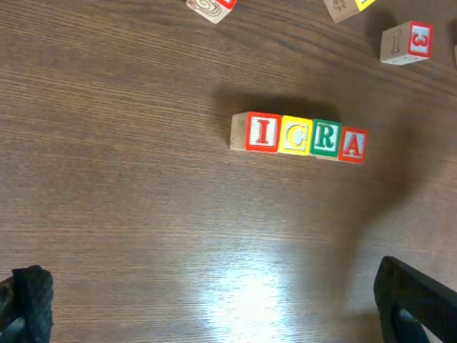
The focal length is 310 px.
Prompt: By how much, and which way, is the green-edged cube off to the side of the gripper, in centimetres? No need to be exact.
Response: 10 cm right

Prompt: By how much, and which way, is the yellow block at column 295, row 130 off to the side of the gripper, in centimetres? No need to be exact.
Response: 7 cm right

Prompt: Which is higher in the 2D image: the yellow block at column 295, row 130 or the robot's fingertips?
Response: the yellow block at column 295, row 130

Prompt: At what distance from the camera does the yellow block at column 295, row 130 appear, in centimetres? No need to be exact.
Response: 25 cm

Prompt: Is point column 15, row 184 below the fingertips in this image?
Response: no

